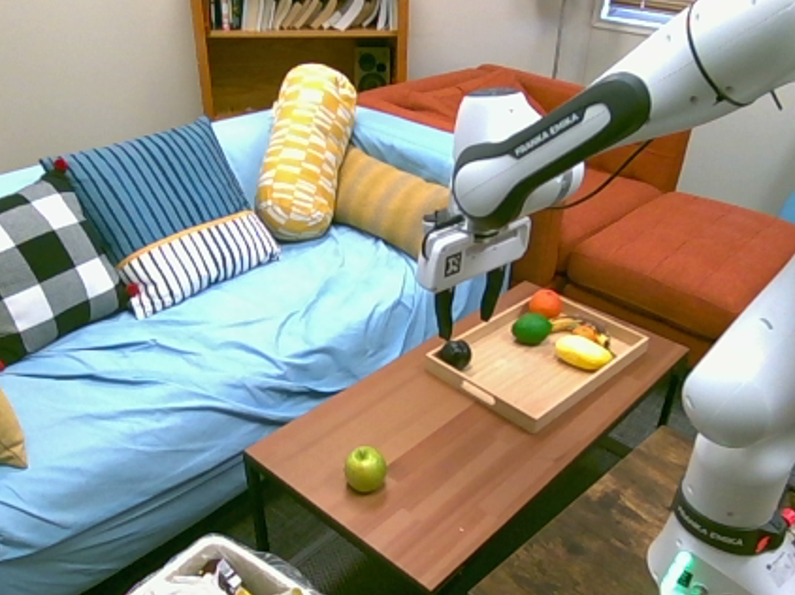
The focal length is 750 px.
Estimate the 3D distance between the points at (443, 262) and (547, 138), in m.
0.26
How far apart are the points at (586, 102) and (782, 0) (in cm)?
18.7
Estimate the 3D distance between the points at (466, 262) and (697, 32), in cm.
43.0
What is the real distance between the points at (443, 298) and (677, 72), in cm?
44.6
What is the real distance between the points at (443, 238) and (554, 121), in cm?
25.3
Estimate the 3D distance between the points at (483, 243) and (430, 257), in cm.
9.7
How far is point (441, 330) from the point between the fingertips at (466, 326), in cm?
5.0
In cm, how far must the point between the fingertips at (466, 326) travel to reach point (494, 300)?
5.9
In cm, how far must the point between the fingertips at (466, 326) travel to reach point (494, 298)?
6.1
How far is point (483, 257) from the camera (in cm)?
107.2
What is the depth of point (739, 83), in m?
0.71
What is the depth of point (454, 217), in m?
1.02
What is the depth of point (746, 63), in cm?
68.7
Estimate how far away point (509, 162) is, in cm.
83.6
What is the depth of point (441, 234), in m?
1.01
